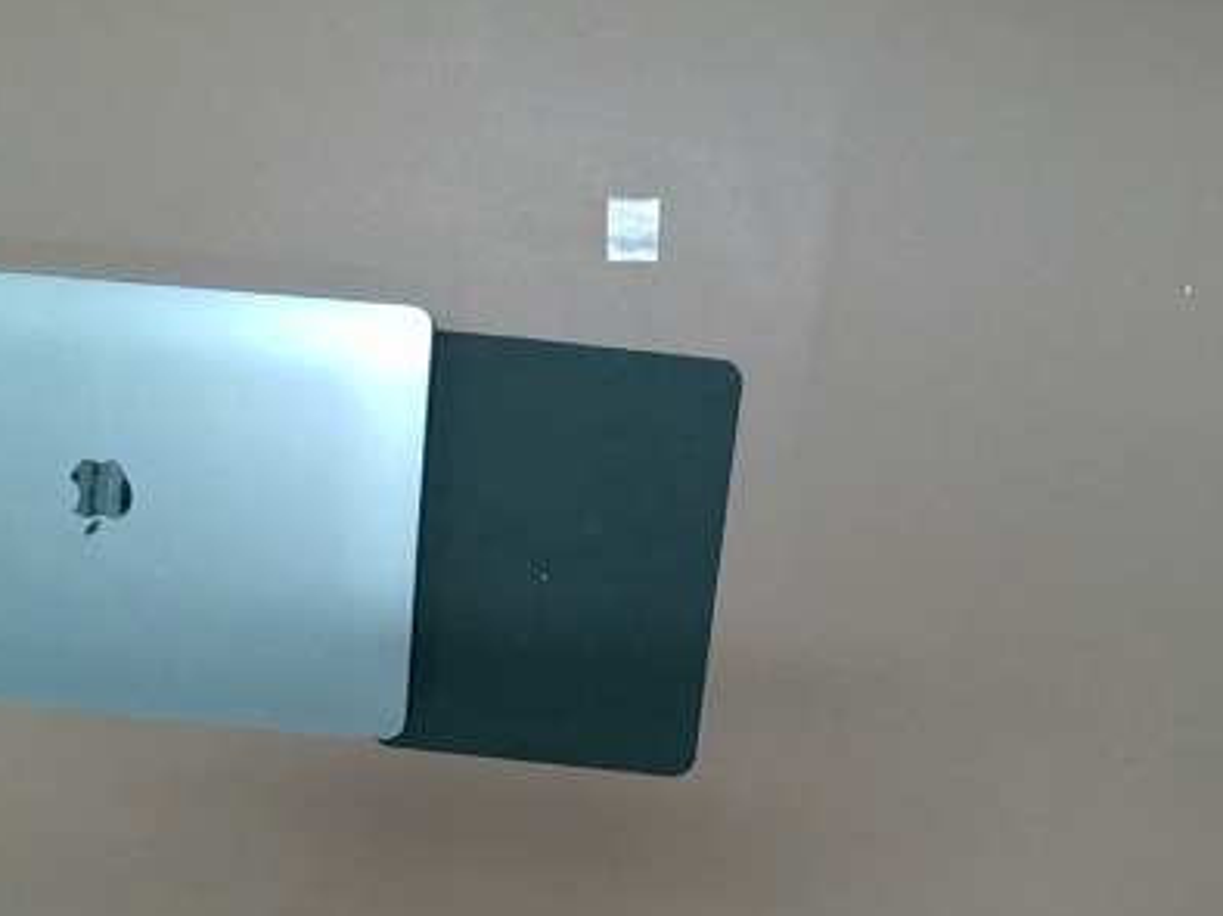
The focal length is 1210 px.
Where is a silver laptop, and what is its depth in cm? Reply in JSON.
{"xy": [88, 495], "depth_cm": 58.0}
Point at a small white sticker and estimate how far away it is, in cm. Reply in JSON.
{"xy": [628, 215], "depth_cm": 56.7}
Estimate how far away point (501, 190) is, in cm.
56.7
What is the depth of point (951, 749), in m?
0.60
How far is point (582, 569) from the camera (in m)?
0.59
